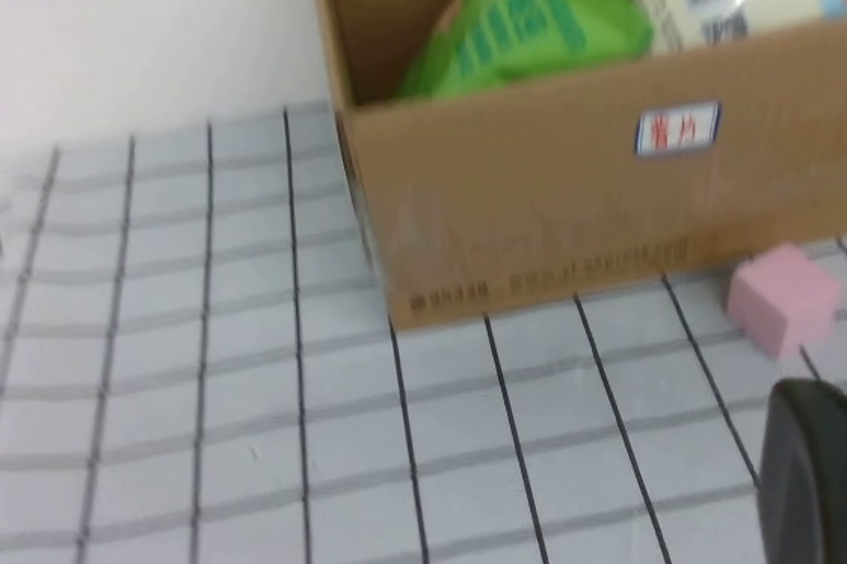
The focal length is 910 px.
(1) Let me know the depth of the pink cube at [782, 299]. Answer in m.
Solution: approximately 0.421 m
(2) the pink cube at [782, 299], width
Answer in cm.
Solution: approximately 5.2 cm
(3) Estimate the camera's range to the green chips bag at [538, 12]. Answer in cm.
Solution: approximately 39.3 cm
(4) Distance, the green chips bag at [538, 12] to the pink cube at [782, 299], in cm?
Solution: approximately 17.2 cm
